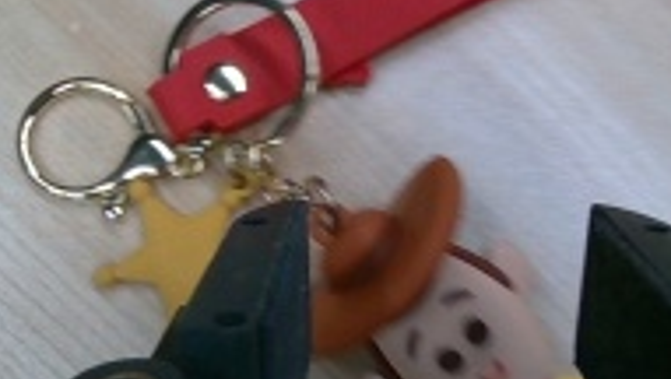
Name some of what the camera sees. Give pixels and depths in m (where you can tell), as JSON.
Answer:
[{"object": "metal clasp ring", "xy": [72, 142]}, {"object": "gold star charm", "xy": [159, 250], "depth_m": 0.141}]

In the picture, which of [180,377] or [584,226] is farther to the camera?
[584,226]

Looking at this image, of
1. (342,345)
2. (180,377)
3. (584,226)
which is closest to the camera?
(180,377)

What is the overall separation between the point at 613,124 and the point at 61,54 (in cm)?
11.1

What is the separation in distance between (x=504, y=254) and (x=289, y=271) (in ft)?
0.223

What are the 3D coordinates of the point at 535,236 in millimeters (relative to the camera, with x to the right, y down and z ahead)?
(40, 10, 151)

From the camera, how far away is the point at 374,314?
4.95 inches

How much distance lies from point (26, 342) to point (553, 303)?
0.099m

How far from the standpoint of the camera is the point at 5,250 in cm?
14.2

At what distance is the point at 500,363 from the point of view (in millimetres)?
126

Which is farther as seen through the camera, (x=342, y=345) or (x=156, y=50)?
(x=156, y=50)

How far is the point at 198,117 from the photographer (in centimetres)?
14.0

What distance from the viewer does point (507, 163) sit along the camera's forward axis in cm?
15.4

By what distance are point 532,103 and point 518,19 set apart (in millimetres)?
18

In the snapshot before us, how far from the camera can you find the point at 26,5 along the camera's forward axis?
0.152 meters

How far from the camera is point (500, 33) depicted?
15.9cm

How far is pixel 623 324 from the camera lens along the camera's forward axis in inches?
3.47

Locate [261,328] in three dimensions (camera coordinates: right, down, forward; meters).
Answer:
(-0.007, 0.014, 0.076)
